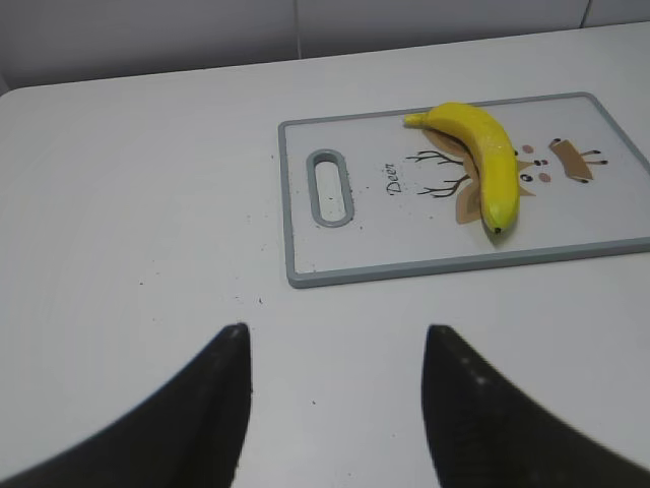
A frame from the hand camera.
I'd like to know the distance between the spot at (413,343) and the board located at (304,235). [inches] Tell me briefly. Just about 5.4 inches.
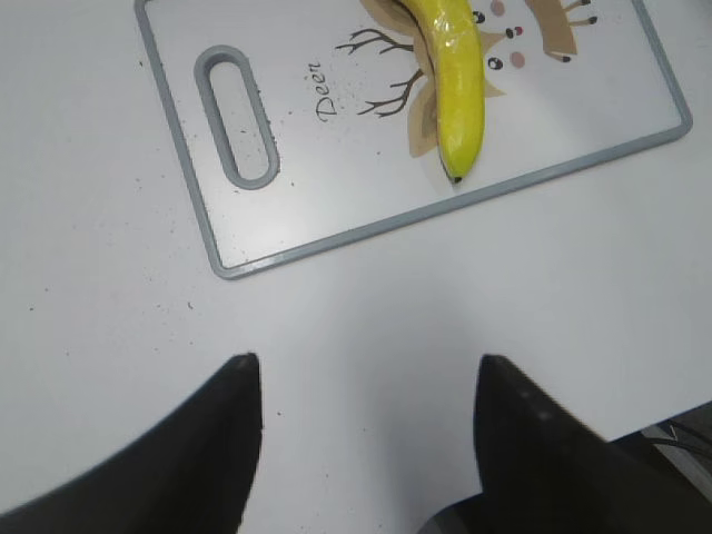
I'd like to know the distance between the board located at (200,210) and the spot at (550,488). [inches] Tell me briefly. Just about 13.3 inches.
